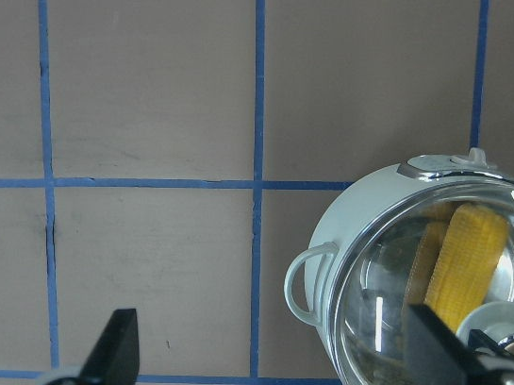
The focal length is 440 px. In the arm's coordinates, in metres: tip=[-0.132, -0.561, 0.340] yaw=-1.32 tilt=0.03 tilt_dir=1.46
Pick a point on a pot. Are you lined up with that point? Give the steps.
Pot: at (368, 292)
Where the gripper would land: (254, 182)
Error right in the picture ≈ 0.118 m
Error up in the picture ≈ -0.110 m
Picture right, in the arm's axes = (cos(yaw), sin(yaw)) = (cos(-1.32), sin(-1.32)) = (0.248, -0.969)
Picture up, in the arm's axes = (-sin(yaw), cos(yaw)) = (0.969, 0.248)
Move = error right × picture right + error up × picture up = 0.118 × (0.248, -0.969) + (-0.110) × (0.969, 0.248) = (-0.077, -0.142) m
Target = tip + move = (-0.132, -0.561) + (-0.077, -0.142) = (-0.209, -0.703) m
Distance to move = √((-0.077)² + (-0.142)²) = 0.162 m
Lined up (within 0.02 m)? 0.162 ≥ 0.02, so no
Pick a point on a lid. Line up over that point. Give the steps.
Lid: at (450, 248)
Where the gripper would land: (254, 182)
Error right in the picture ≈ 0.186 m
Error up in the picture ≈ -0.053 m
Picture right, in the arm's axes = (cos(yaw), sin(yaw)) = (cos(-1.32), sin(-1.32)) = (0.248, -0.969)
Picture up, in the arm's axes = (-sin(yaw), cos(yaw)) = (0.969, 0.248)
Move = error right × picture right + error up × picture up = 0.186 × (0.248, -0.969) + (-0.053) × (0.969, 0.248) = (-0.005, -0.193) m
Target = tip + move = (-0.132, -0.561) + (-0.005, -0.193) = (-0.137, -0.754) m
Distance to move = √((-0.005)² + (-0.193)²) = 0.193 m
Already lined up (within 0.02 m)? 0.193 ≥ 0.02, so no
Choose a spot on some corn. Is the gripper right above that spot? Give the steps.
Corn: at (477, 233)
Where the gripper would land: (254, 182)
Error right in the picture ≈ 0.205 m
Error up in the picture ≈ -0.035 m
Picture right, in the arm's axes = (cos(yaw), sin(yaw)) = (cos(-1.32), sin(-1.32)) = (0.248, -0.969)
Picture up, in the arm's axes = (-sin(yaw), cos(yaw)) = (0.969, 0.248)
Move = error right × picture right + error up × picture up = 0.205 × (0.248, -0.969) + (-0.035) × (0.969, 0.248) = (0.017, -0.207) m
Target = tip + move = (-0.132, -0.561) + (0.017, -0.207) = (-0.115, -0.768) m
Distance to move = √(0.017² + (-0.207)²) = 0.208 m
Lined up (within 0.02 m)? 0.208 ≥ 0.02, so no
